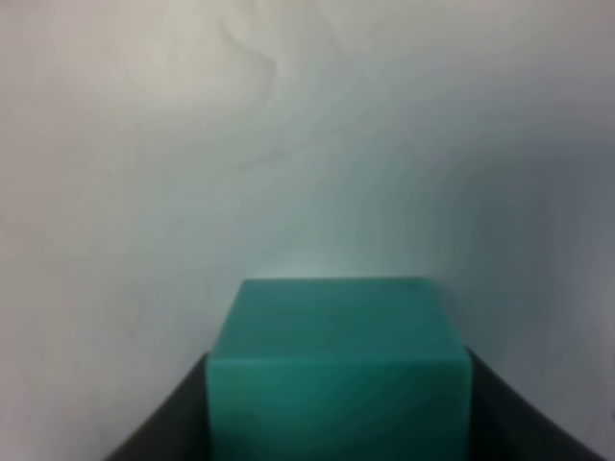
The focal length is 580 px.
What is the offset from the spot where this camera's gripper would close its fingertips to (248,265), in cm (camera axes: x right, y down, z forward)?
(-1.7, -2.4, 0.2)

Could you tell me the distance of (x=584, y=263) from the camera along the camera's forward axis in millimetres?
118

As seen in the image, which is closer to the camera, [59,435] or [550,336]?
[59,435]

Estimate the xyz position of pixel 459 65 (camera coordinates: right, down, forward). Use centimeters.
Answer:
(2.9, -3.1, 10.9)

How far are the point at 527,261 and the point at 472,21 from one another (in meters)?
0.049

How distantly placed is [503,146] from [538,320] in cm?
3.8

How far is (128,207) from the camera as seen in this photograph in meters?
0.119

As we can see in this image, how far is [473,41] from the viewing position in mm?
108

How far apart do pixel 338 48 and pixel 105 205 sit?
56 millimetres

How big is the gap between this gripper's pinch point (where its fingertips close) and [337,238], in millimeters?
30

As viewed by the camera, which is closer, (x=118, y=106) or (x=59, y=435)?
(x=59, y=435)

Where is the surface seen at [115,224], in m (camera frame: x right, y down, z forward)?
(-0.039, -0.002, 0.119)

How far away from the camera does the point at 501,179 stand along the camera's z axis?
117 mm

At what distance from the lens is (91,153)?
11.6 centimetres

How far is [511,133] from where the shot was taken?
114 millimetres

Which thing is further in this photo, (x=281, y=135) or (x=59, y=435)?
(x=281, y=135)

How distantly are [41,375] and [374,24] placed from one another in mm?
100

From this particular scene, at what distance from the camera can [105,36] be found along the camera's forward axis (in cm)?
11.1

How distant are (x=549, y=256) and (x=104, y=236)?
0.299 ft

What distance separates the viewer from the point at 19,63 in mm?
112

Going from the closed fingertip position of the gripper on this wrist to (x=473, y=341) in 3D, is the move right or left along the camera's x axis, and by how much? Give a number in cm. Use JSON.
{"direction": "right", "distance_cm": 3.1}

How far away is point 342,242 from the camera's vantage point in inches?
4.73

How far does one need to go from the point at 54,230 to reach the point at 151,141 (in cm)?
2.7

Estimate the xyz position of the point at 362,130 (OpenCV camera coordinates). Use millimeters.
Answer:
(11, -21, 115)
